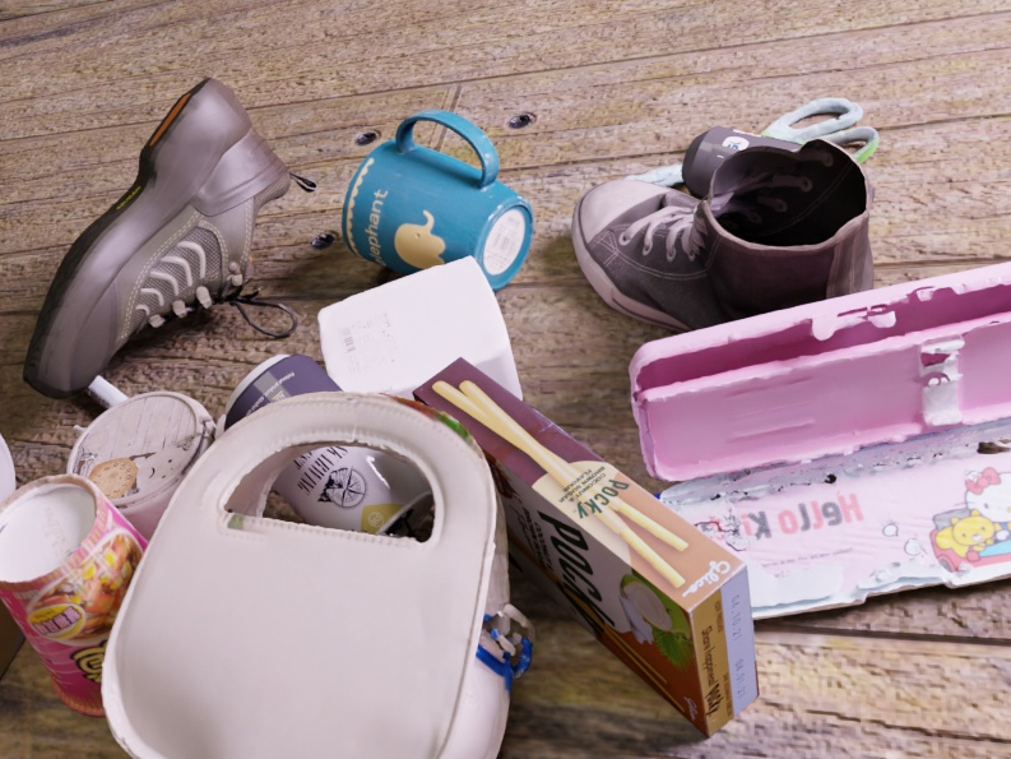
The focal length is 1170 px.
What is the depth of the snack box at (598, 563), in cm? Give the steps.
Opposite edges: (413, 391), (756, 693)
True size across the line of sight ≈ 21.5 cm
Size in pixels = √((756 − 413)² + (693 − 391)²) = 457 px
Depth = focal length × true size / size in pixels = 1170 × 21.5 / 457 = 55.0 cm
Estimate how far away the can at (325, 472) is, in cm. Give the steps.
Opposite edges: (253, 369), (405, 533)
True size across the line of sight ≈ 12.1 cm
Size in pixels = √((405 − 253)² + (533 − 369)²) = 224 px
Depth = focal length × true size / size in pixels = 1170 × 12.1 / 224 = 63.2 cm
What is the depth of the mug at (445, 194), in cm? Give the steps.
Opposite edges: (341, 220), (533, 220)
True size across the line of sight ≈ 12.4 cm
Size in pixels = 533 − 341 = 192 px
Depth = focal length × true size / size in pixels = 1170 × 12.4 / 192 = 75.6 cm
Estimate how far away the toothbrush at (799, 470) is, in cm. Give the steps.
Opposite edges: (660, 500), (966, 440)
True size across the line of sight ≈ 15.6 cm
Size in pixels = √((966 − 660)² + (500 − 440)²) = 312 px
Depth = focal length × true size / size in pixels = 1170 × 15.6 / 312 = 58.5 cm
